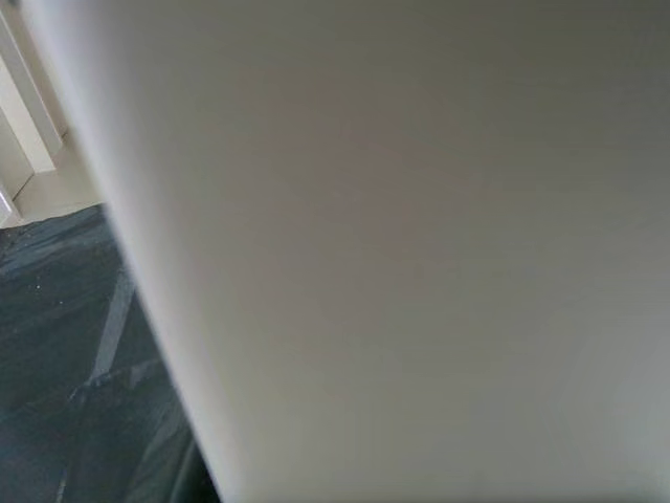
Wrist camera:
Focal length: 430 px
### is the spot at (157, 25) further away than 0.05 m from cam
no

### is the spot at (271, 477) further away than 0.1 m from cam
no

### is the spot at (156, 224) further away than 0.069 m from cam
no

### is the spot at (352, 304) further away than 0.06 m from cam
no

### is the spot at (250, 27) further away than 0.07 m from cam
no

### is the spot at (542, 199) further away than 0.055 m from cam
no

